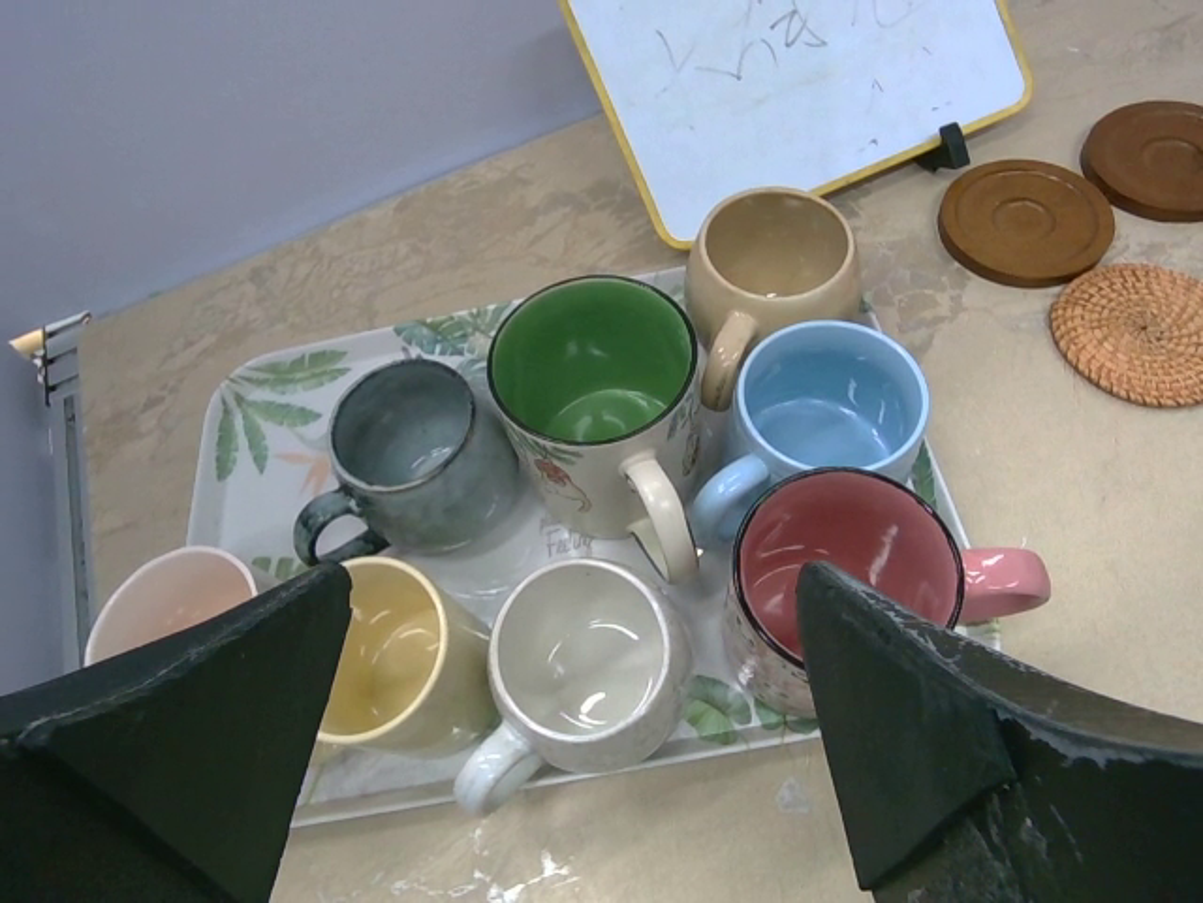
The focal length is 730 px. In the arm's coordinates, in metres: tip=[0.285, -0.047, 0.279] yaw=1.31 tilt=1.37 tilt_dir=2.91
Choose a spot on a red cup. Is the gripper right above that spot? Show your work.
Red cup: at (858, 522)
Spot straight below the gripper: (657, 751)
Error right in the image ≈ 0.095 m
Error up in the image ≈ 0.083 m
Image right, in the arm's axes = (cos(yaw), sin(yaw)) = (cos(1.31), sin(1.31)) = (0.258, 0.966)
Image up, in the arm's axes = (-sin(yaw), cos(yaw)) = (-0.966, 0.258)
Move = error right × image right + error up × image up = 0.095 × (0.258, 0.966) + 0.083 × (-0.966, 0.258) = (-0.056, 0.113) m
New position = tip + move = (0.285, -0.047) + (-0.056, 0.113) = (0.229, 0.066) m
Length of the move = √((-0.056)² + 0.113²) = 0.126 m
Lined up (within 0.02 m)? 0.126 ≥ 0.02, so no
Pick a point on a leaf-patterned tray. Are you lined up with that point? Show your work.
Leaf-patterned tray: at (265, 461)
Spot straight below the gripper: (657, 751)
Error right in the image ≈ -0.258 m
Error up in the image ≈ 0.193 m
Image right, in the arm's axes = (cos(yaw), sin(yaw)) = (cos(1.31), sin(1.31)) = (0.258, 0.966)
Image up, in the arm's axes = (-sin(yaw), cos(yaw)) = (-0.966, 0.258)
Move = error right × image right + error up × image up = -0.258 × (0.258, 0.966) + 0.193 × (-0.966, 0.258) = (-0.253, -0.199) m
New position = tip + move = (0.285, -0.047) + (-0.253, -0.199) = (0.032, -0.246) m
Length of the move = √((-0.253)² + (-0.199)²) = 0.322 m
Lined up (within 0.02 m)? 0.322 ≥ 0.02, so no
